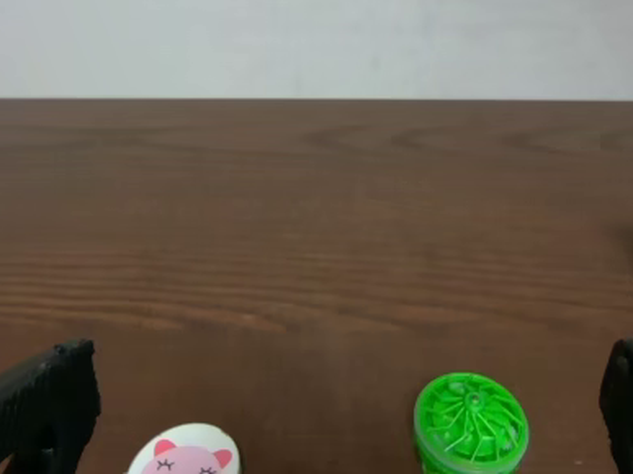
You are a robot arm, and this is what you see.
**Question:** For alignment with the green disc at (x=471, y=422), would you move the gripper left or right?
**Answer:** Right

**Question:** In the wrist camera's image, what's the vertical gap between the green disc at (x=471, y=422) and the gripper's pointing direction (mm)?
**Answer:** 131 millimeters down

**Question:** What's the approach distance from the fingertips to the green disc at (x=471, y=422) (mm)?
**Answer:** 96 millimeters

